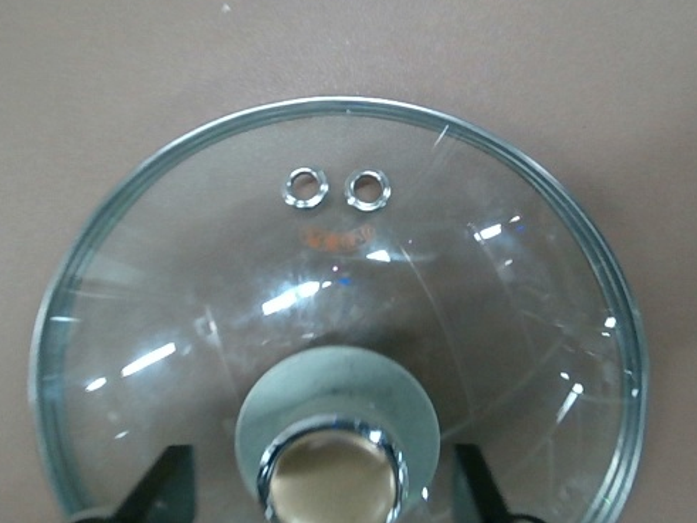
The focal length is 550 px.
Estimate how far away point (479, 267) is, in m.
0.213
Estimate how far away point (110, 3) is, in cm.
19.8
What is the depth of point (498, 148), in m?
0.204
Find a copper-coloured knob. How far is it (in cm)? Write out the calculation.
Location: (330, 485)
Opposite edges: (265, 513), (406, 372)
Apparent span = sqrt((406 - 265)^2 + (513 - 372)^2) = 199 px
Real span: about 6.1 cm
Depth = focal length * real span / apparent span = 550 * 6.1 / 199 = 16.9 cm
